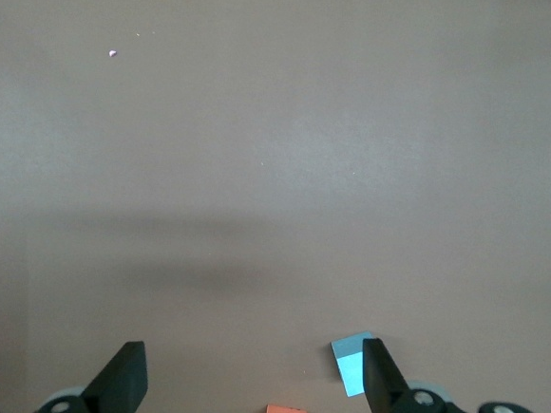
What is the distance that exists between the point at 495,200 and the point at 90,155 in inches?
24.12

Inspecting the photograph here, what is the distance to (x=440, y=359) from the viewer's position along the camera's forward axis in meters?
0.566

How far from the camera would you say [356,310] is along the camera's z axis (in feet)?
1.842

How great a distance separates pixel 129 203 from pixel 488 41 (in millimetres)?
585

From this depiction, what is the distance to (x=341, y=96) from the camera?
542mm

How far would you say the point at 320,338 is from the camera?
22.21 inches

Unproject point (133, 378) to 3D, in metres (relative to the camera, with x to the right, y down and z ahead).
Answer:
(-0.053, 0.064, 0.136)

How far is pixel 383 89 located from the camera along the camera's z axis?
541 mm

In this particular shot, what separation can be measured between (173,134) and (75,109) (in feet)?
0.489

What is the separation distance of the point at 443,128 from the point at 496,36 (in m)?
0.155

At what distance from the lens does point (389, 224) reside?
1.815ft

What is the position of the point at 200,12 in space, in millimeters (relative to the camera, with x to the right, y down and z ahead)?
(-108, -282, 536)

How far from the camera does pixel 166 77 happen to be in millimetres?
541

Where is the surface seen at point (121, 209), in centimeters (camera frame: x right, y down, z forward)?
(-23.2, 0.4, 55.3)

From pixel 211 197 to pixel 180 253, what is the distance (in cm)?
9.7

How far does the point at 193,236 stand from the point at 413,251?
335 millimetres

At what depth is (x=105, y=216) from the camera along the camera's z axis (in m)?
0.553

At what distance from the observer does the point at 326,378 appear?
0.568 meters
